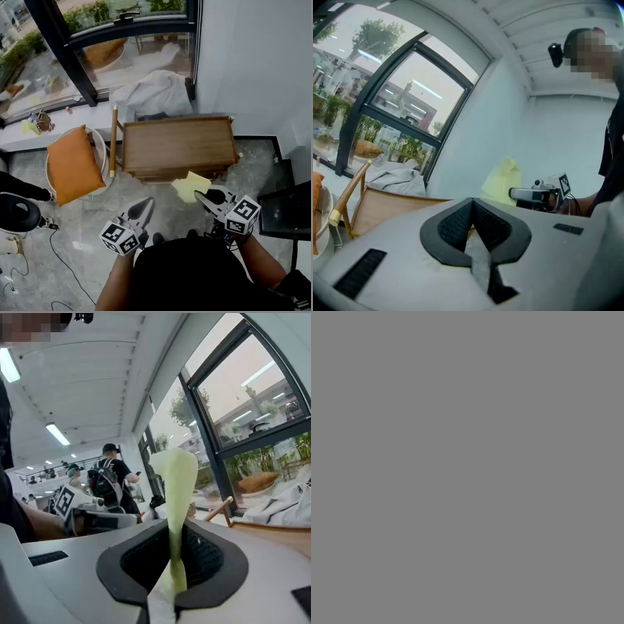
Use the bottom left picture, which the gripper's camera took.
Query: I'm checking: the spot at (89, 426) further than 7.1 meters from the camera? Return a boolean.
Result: False
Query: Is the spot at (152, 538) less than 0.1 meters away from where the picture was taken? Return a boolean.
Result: True
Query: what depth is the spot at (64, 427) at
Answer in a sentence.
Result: The camera sees the spot at (64, 427) at a depth of 2.78 meters.
